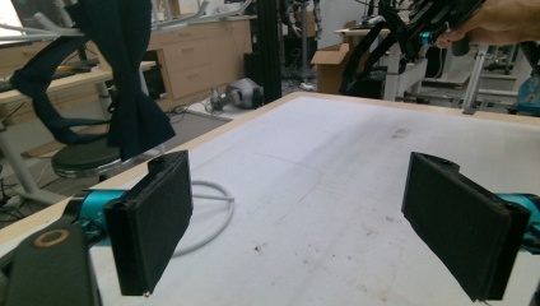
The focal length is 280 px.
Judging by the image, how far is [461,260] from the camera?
7.2 cm

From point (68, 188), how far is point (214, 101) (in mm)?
1386

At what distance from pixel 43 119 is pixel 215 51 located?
315.9cm

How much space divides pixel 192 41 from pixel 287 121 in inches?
105.53

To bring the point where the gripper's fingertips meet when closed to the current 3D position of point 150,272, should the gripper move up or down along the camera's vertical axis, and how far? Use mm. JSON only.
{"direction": "down", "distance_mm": 23}

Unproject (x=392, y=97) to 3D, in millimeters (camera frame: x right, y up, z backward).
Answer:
(895, 402, -2010)

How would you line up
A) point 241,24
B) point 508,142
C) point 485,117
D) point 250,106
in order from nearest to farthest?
point 508,142, point 485,117, point 250,106, point 241,24

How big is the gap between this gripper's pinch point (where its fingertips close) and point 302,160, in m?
0.32

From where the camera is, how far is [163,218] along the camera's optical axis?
0.08 meters

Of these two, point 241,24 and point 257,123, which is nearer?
point 257,123

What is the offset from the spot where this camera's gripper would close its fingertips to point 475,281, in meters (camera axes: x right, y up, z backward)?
(0.041, -0.024, 0.046)

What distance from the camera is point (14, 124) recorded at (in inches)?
54.77

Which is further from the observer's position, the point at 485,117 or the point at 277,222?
the point at 485,117

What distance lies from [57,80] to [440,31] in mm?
1511

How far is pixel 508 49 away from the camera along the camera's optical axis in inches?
124.43

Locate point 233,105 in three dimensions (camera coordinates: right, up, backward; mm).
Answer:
(-343, 447, -2606)

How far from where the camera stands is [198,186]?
383mm

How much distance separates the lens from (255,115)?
2.298 feet

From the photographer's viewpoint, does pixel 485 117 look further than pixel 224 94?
No

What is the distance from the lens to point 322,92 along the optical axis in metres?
2.42

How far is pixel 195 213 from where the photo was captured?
0.33m

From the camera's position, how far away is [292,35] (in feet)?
11.71

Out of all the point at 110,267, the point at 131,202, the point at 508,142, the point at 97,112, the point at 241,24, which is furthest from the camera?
the point at 241,24

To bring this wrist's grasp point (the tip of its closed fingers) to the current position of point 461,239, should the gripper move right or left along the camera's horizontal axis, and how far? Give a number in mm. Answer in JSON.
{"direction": "right", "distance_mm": 41}

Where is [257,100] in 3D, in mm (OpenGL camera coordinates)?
(-114, 486, -2561)

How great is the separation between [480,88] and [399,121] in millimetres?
2975

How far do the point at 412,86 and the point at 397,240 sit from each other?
257.0cm
